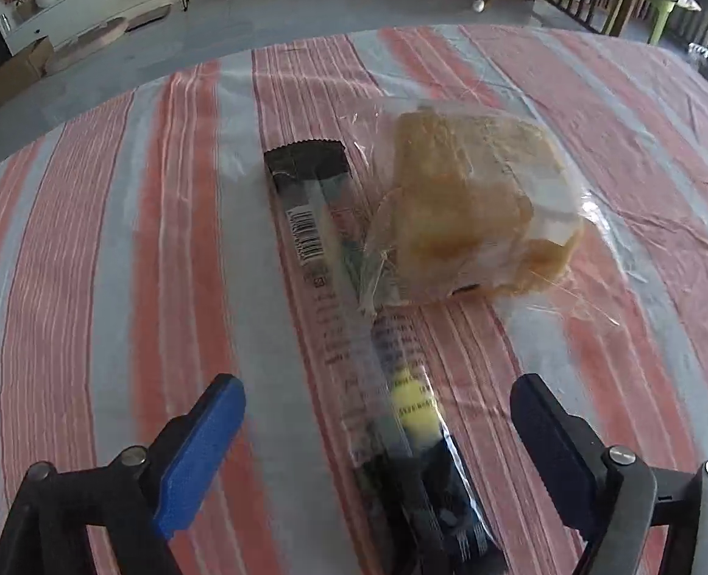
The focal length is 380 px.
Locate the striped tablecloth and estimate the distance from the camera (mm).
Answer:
(66, 284), 169 mm

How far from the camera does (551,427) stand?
7.9cm

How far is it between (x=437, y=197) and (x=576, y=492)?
0.096 m

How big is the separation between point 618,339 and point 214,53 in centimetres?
163.3

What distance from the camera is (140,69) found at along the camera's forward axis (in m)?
1.271

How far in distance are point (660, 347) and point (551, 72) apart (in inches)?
9.36

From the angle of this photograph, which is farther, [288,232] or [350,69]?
[350,69]

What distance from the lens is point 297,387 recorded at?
0.143 meters

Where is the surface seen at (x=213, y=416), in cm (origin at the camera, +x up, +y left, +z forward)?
(-3.4, 3.7, 9.0)

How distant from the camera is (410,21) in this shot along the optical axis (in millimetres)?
1270

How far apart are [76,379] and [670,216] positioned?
355mm

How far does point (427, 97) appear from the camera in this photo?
0.731 feet

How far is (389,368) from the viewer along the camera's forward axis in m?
0.141

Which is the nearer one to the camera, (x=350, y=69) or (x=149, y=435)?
(x=149, y=435)

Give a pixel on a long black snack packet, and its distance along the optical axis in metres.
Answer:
[371, 382], 0.138 metres

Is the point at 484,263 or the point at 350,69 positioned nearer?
the point at 484,263

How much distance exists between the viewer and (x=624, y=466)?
0.059m

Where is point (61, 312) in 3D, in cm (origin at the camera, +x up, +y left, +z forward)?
(-1.5, 16.3, 16.1)

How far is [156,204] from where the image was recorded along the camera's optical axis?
19.0 cm
